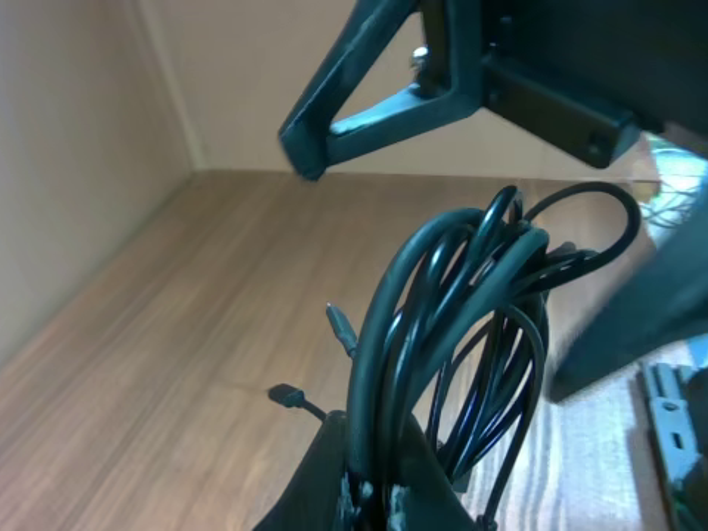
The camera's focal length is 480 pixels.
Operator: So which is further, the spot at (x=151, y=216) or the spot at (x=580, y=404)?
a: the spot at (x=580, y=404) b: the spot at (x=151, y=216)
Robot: b
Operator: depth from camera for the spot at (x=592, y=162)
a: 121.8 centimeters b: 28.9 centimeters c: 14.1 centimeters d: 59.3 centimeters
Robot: c
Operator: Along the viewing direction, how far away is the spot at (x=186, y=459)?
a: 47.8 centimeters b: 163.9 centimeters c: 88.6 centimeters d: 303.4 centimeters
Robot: a
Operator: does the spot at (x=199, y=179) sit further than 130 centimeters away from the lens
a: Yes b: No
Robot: b
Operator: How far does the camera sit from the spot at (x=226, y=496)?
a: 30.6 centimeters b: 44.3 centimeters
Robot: b
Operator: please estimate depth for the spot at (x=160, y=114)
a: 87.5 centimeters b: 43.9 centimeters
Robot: a
